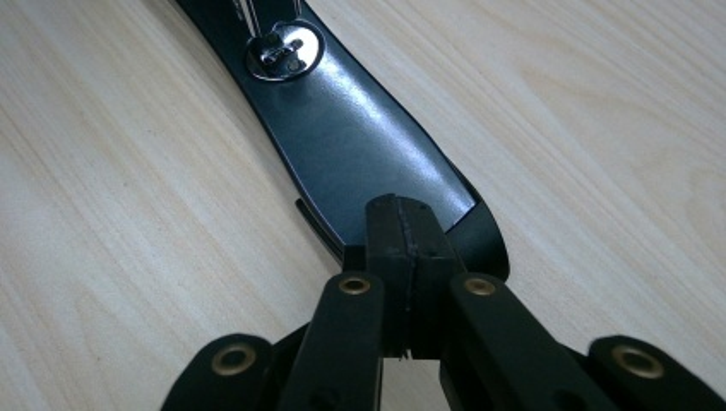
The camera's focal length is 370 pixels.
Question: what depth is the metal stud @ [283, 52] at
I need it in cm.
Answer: The metal stud @ [283, 52] sits about 13.2 centimeters away.

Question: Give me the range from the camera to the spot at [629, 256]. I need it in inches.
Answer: The camera is 5.1 inches from the spot at [629, 256].

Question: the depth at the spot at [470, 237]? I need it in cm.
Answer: The depth is 11.4 centimeters.

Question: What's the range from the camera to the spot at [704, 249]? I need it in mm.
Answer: That's 131 millimeters.

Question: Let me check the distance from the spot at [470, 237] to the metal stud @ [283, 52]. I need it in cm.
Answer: They're about 9.1 centimeters apart.

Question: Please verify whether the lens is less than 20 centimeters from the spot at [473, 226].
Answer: Yes

